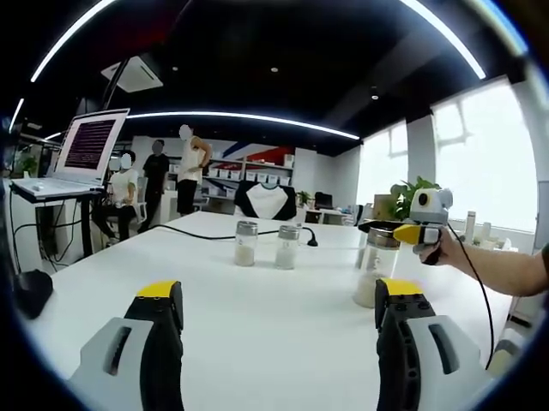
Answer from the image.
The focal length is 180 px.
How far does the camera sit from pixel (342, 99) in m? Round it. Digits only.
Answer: 2.6
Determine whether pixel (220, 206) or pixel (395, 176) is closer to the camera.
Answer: pixel (395, 176)
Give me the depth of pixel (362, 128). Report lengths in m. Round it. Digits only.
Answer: 3.5
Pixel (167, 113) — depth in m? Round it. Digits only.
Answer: 3.2
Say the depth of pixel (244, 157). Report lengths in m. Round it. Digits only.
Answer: 5.0
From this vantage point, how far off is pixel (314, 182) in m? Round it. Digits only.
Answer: 5.1
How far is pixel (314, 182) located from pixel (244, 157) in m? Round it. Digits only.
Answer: 2.1
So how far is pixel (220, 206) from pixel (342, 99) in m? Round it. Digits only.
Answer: 4.0
